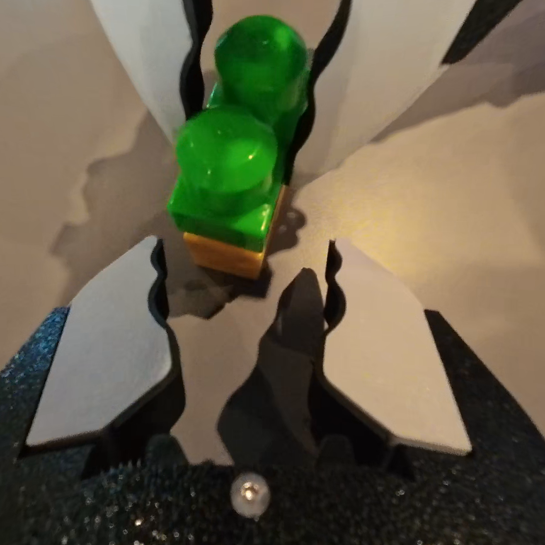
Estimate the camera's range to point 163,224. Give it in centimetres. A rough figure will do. 16 centimetres
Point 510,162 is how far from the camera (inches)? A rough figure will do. 7 inches
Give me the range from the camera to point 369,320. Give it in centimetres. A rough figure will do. 9 centimetres
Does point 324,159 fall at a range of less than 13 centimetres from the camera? yes
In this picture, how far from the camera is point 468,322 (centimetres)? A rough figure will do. 17 centimetres
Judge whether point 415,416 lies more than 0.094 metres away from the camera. no
